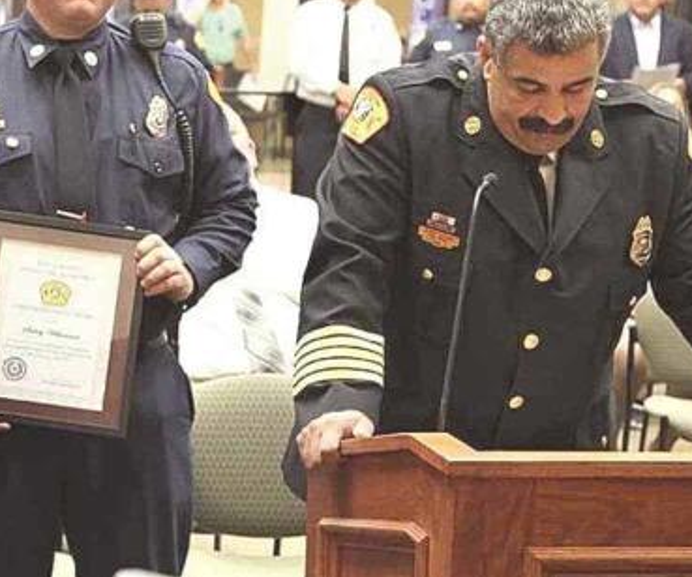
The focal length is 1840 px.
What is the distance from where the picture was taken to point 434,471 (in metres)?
1.90

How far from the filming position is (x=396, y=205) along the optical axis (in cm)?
254

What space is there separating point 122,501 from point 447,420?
0.60m

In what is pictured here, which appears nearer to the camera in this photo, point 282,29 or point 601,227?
point 601,227

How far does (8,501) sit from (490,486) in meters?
1.22

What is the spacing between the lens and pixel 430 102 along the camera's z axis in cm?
255

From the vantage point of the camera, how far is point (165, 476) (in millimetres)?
2909

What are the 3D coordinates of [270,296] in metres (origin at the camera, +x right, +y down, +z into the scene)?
(-0.21, 0.02, 5.27)

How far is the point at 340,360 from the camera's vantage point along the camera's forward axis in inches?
94.5

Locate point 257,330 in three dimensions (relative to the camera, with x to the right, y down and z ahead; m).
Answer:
(-0.24, 0.11, 4.93)

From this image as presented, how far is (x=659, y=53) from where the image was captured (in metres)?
9.86

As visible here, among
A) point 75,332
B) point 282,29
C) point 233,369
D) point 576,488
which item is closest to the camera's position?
point 576,488

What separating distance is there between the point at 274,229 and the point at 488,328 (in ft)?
10.2

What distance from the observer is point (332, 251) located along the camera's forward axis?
8.20 ft

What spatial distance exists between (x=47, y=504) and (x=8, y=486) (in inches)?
3.0

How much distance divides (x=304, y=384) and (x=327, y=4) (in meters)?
7.79

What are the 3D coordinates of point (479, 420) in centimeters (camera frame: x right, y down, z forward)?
(19, 18, 258)

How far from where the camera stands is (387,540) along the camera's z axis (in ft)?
6.69

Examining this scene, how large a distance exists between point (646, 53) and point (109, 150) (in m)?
7.33

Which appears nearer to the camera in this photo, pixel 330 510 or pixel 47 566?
pixel 330 510

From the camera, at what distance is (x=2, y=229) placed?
279 cm

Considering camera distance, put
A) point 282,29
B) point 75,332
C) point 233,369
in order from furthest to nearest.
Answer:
point 282,29
point 233,369
point 75,332

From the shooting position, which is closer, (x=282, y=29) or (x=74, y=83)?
(x=74, y=83)
